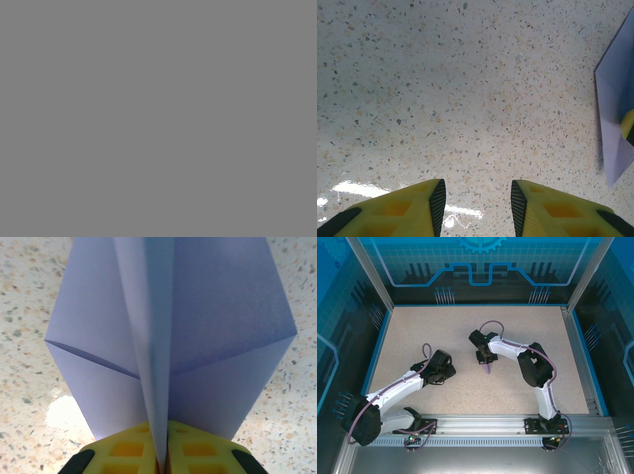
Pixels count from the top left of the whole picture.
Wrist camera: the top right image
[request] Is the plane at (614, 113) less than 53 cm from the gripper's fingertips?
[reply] yes
